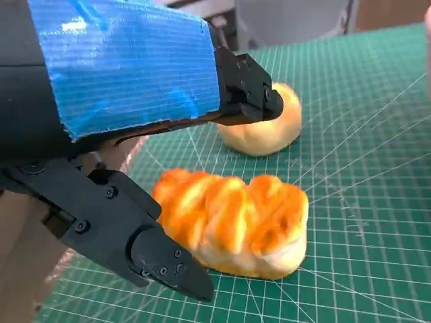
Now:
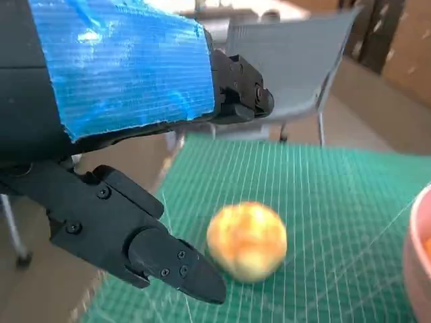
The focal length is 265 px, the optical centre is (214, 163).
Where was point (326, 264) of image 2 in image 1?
[345, 121]
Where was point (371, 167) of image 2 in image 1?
[398, 39]
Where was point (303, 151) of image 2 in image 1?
[319, 43]
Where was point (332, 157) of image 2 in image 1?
[352, 41]
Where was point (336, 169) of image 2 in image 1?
[356, 49]
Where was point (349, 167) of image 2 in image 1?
[371, 45]
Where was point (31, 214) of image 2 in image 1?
hidden
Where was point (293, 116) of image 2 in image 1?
hidden
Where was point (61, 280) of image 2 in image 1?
hidden
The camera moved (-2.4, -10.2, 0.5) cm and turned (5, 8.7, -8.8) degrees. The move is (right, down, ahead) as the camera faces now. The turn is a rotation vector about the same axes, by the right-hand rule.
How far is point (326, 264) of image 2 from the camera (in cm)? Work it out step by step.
Same point in image 1: (345, 121)
Lens distortion: small
Without the rotation = (345, 121) rotated by (-5, -8.7, 8.8) degrees = (300, 162)
Shift in y = 162 − 264 = -102 px
Pixels from centre = 162 − 163 = -1 px
Depth = (focal length × move down − pixels from centre × move ahead) / shift = (265 × (-10.2) − (-1) × 0.5) / (-102) = (-2703 − (-0.5)) / (-102) = -2702.5 / (-102) = 26.5 cm
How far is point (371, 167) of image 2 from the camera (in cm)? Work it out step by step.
Same point in image 1: (398, 39)
Lens distortion: small
Without the rotation = (398, 39) rotated by (-5, -8.7, 8.8) degrees = (352, 98)
Shift in y = 98 − 167 = -69 px
Pixels from centre = 98 − 163 = -65 px
Depth = (focal length × move down − pixels from centre × move ahead) / shift = (265 × (-10.2) − (-65) × 0.5) / (-69) = (-2703 − (-32.5)) / (-69) = -2670.5 / (-69) = 38.7 cm
